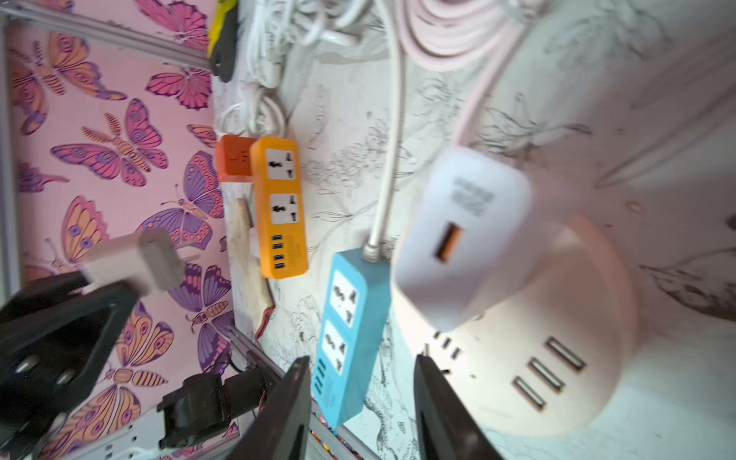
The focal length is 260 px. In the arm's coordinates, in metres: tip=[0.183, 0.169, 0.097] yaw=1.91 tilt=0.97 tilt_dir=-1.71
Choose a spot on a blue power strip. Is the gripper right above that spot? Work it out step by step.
Blue power strip: pixel (358, 291)
Going straight down, the gripper lands at: (459, 325)
Error right in the picture ≈ -0.085 m
Error up in the picture ≈ -0.005 m (measured in the arm's xy plane; from this camera angle, the point appears above the landing spot)
Picture right, in the arm's axes = (cos(yaw), sin(yaw)) = (cos(1.91), sin(1.91)) = (-0.333, 0.943)
Picture up, in the arm's axes = (-sin(yaw), cos(yaw)) = (-0.943, -0.333)
Move = error right × picture right + error up × picture up = -0.085 × (-0.333, 0.943) + (-0.005) × (-0.943, -0.333) = (0.033, -0.078) m
Goal = tip + move = (0.183, 0.169) + (0.033, -0.078) = (0.216, 0.091) m
Distance to move = √(0.033² + (-0.078)²) = 0.085 m
Lined up (within 0.02 m)? 0.085 ≥ 0.02, so no
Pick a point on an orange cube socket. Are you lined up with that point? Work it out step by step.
Orange cube socket: pixel (234, 146)
Going straight down, the gripper lands at: (459, 325)
Error right in the picture ≈ -0.383 m
Error up in the picture ≈ 0.141 m
Picture right, in the arm's axes = (cos(yaw), sin(yaw)) = (cos(1.91), sin(1.91)) = (-0.333, 0.943)
Picture up, in the arm's axes = (-sin(yaw), cos(yaw)) = (-0.943, -0.333)
Move = error right × picture right + error up × picture up = -0.383 × (-0.333, 0.943) + 0.141 × (-0.943, -0.333) = (-0.005, -0.408) m
Goal = tip + move = (0.183, 0.169) + (-0.005, -0.408) = (0.178, -0.239) m
Distance to move = √((-0.005)² + (-0.408)²) = 0.408 m
Lined up (within 0.02 m)? 0.408 ≥ 0.02, so no
